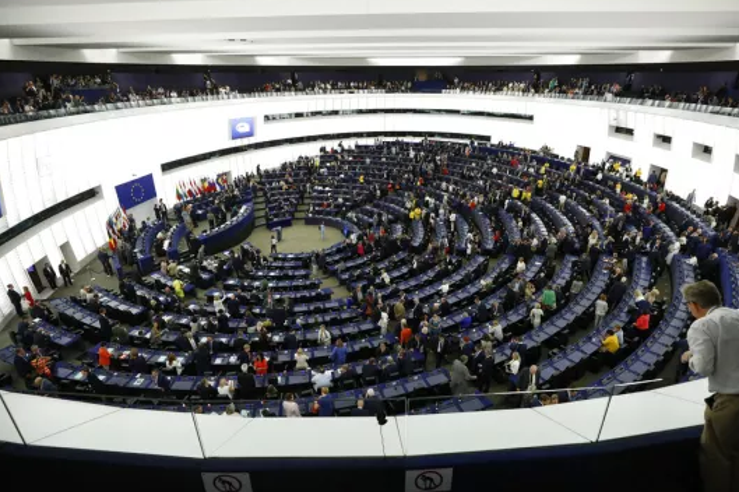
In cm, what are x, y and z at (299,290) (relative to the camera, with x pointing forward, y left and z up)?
(1524, 246, -157)

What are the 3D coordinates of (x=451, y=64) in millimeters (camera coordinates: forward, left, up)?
(31595, -6017, 13135)

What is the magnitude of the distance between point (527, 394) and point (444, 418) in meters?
0.76

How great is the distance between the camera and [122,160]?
21.2 metres

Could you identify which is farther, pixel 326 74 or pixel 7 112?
pixel 326 74

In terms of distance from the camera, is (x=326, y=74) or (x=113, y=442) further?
(x=326, y=74)

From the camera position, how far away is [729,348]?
2.42 metres

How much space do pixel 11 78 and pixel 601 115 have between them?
96.7 ft

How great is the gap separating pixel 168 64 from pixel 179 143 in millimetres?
5443

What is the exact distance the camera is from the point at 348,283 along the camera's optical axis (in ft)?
50.6

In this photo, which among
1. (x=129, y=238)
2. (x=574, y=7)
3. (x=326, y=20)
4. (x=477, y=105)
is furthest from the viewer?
(x=477, y=105)

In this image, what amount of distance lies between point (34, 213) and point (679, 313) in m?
20.7

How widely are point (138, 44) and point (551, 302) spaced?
649 inches

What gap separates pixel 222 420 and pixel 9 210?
640 inches

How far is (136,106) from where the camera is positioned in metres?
21.9

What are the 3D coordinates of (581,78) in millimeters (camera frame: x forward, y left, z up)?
(30017, -14818, 11615)

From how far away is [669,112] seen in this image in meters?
20.1

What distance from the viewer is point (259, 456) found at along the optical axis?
294cm

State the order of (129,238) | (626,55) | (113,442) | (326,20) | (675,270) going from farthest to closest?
(626,55)
(129,238)
(675,270)
(326,20)
(113,442)

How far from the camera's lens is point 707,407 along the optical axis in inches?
105

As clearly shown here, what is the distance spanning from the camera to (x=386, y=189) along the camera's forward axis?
2446 cm

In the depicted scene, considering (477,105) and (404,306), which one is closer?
(404,306)

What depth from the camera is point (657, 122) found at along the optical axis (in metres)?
21.2
